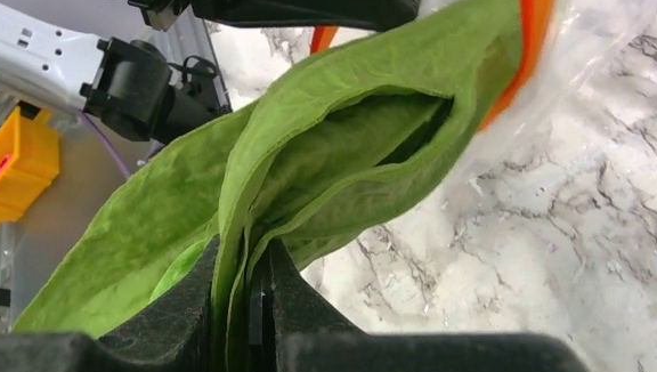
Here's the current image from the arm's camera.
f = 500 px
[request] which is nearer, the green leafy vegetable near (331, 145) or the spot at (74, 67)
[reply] green leafy vegetable near (331, 145)
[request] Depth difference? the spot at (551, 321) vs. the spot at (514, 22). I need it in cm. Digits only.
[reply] 13.1
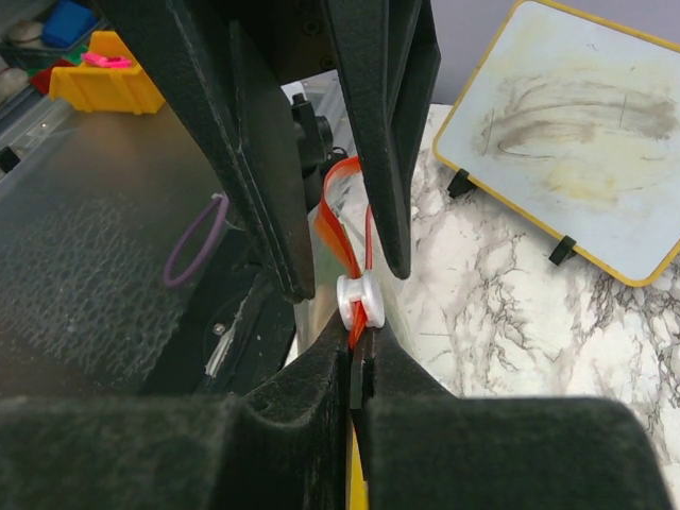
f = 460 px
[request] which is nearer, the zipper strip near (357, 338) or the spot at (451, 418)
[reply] spot at (451, 418)
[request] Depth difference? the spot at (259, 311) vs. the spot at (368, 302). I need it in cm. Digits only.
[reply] 37.1
